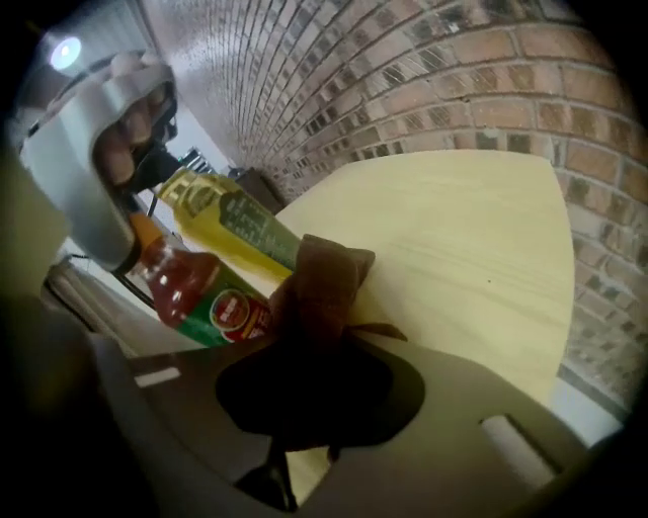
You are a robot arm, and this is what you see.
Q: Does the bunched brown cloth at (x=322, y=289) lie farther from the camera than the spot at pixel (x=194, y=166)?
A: No
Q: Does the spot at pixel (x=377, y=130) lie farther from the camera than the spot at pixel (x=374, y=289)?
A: Yes
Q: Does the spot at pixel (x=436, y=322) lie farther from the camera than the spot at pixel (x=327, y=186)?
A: No
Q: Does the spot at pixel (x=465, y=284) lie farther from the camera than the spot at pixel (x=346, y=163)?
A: No
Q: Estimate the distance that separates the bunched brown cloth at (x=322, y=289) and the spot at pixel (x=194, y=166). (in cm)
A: 579.7
